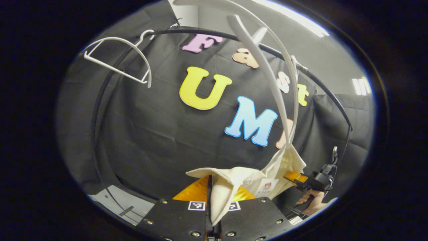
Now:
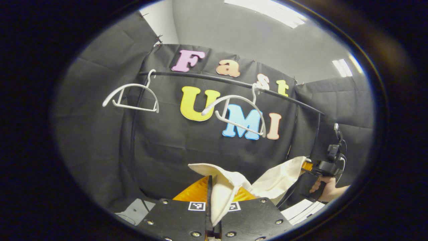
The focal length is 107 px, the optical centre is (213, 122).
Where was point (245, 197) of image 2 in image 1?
on the gripper
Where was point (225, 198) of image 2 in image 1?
on the gripper
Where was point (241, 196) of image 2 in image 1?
on the gripper
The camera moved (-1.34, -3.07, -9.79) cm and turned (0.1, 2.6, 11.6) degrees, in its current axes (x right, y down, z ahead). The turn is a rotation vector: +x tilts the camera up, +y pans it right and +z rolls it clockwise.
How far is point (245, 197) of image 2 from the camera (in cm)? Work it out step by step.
In image 1: it moves with the camera, so can't triangulate
Depth by eye ≈ 7.7 cm
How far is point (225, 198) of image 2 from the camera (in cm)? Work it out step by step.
In image 1: it moves with the camera, so can't triangulate
Depth by eye ≈ 7.5 cm
